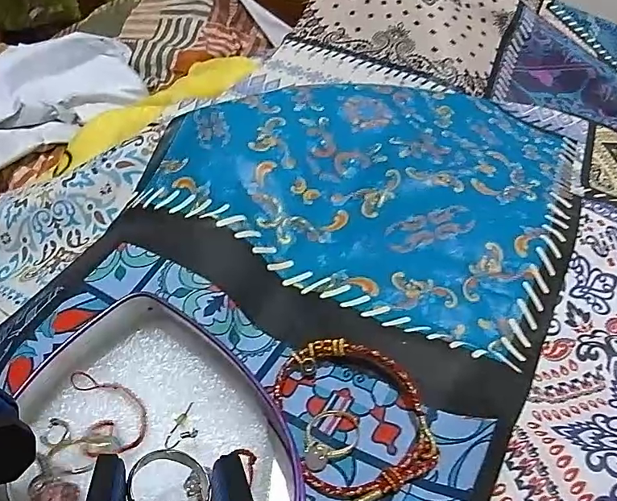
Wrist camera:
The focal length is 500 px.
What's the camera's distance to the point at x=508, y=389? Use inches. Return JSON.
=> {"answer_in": 6.7}
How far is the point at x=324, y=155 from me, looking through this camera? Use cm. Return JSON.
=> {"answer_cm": 27.1}
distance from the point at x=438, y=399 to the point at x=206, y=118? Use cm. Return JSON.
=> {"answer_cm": 19.6}
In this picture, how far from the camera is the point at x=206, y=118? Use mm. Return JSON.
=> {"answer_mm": 279}
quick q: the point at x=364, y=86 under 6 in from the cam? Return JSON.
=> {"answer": false}
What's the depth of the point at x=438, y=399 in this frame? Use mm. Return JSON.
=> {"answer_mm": 176}
